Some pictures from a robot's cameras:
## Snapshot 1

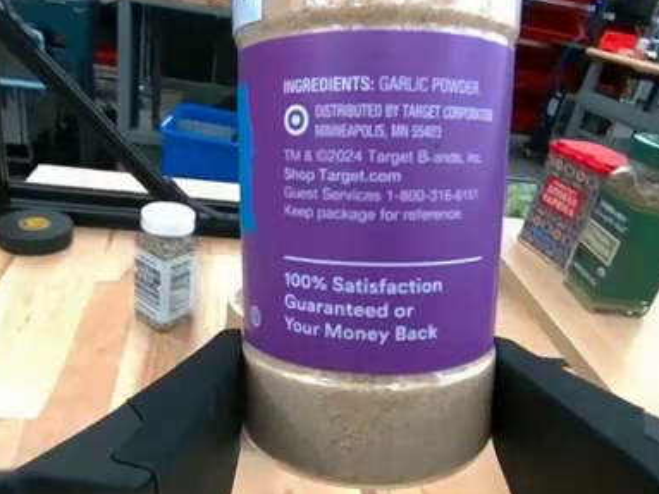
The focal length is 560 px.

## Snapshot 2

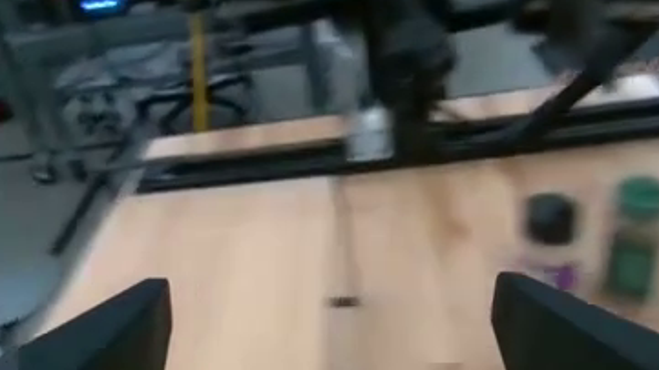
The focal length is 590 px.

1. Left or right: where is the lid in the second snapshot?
right
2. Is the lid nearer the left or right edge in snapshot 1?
left
